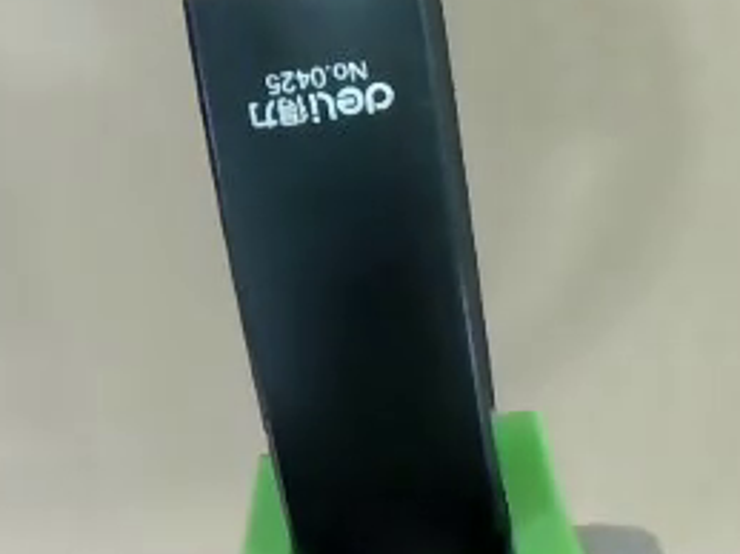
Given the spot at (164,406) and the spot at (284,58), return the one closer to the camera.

The spot at (284,58)

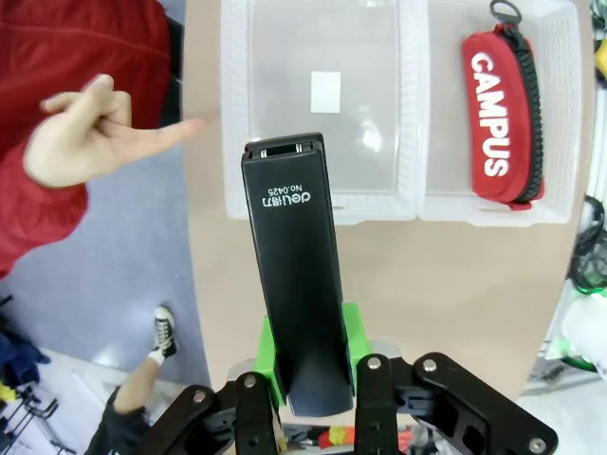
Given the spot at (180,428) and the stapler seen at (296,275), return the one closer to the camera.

The spot at (180,428)

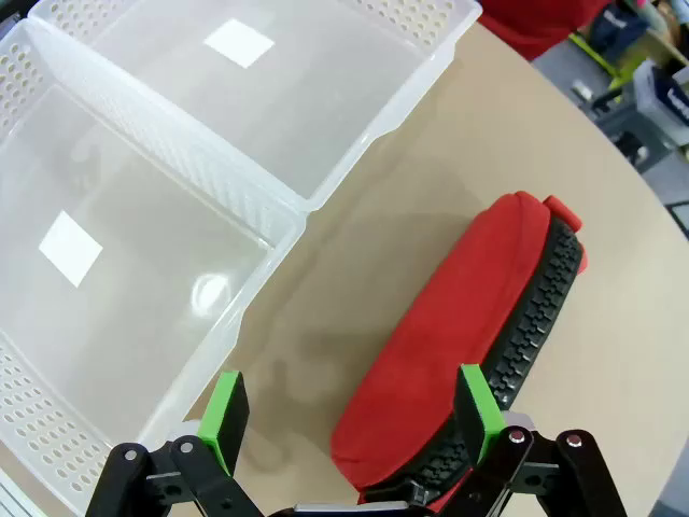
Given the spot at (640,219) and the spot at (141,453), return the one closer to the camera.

The spot at (141,453)

